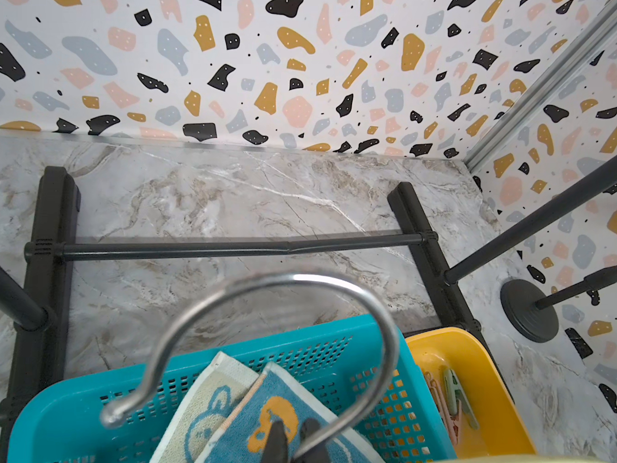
**Question:** Looking at the image, is the yellow bin located at column 469, row 351 situated on the gripper's left or right?
**Answer:** right

**Question:** Please estimate how far the yellow bin located at column 469, row 351 lies ahead of the gripper tips along its pointing axis. I need it in m. Digits only.
**Answer:** 0.268

